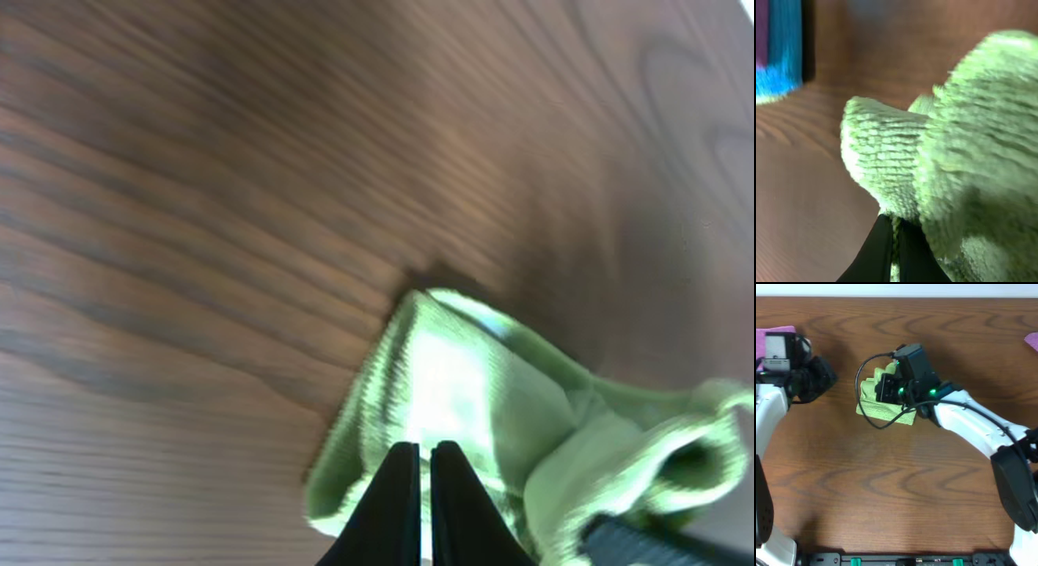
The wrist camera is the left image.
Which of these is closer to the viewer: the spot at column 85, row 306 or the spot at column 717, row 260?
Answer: The spot at column 85, row 306
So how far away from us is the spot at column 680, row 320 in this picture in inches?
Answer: 14.2 inches
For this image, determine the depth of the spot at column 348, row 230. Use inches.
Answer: 8.0 inches
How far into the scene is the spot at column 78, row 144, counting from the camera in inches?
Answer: 6.0 inches
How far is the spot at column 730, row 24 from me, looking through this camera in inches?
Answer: 13.9 inches
